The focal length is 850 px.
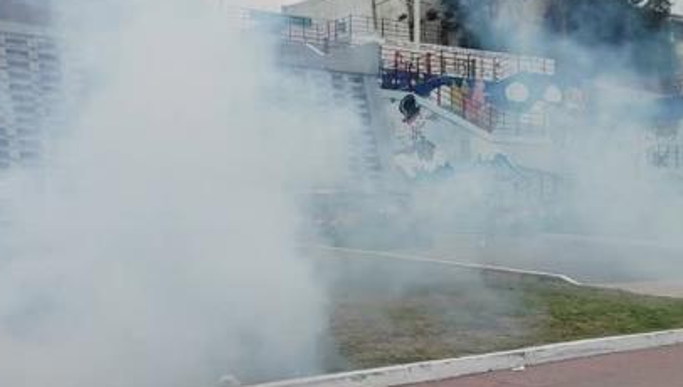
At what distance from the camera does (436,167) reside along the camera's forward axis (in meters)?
16.5

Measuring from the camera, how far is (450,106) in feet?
58.1

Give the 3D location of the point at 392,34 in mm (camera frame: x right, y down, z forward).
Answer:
(1350, -4152, 22119)

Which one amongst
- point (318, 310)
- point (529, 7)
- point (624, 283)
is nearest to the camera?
point (318, 310)

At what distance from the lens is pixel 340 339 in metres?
7.13

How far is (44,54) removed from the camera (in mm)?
6787

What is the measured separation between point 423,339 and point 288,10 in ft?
14.3

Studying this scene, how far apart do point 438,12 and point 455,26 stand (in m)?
1.54

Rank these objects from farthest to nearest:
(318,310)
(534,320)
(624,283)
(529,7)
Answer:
1. (529,7)
2. (624,283)
3. (534,320)
4. (318,310)

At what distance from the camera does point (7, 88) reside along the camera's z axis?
28.8 ft

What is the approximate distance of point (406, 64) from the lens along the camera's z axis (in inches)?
685

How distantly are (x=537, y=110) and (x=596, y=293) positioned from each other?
8.64 metres

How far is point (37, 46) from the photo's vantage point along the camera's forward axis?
6.89 m

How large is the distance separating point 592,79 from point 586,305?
10195 mm

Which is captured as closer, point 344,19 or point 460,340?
point 460,340

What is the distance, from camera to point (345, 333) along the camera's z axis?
736cm

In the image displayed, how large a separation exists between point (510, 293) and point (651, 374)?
3691mm

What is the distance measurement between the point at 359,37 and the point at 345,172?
6.43 m

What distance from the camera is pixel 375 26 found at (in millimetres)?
22854

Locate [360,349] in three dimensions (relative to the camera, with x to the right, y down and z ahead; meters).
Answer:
(0.16, 1.24, 6.78)

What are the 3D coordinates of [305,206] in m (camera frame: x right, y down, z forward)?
(-0.33, 0.12, 7.99)

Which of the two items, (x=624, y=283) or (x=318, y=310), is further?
(x=624, y=283)

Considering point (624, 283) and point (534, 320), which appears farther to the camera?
point (624, 283)
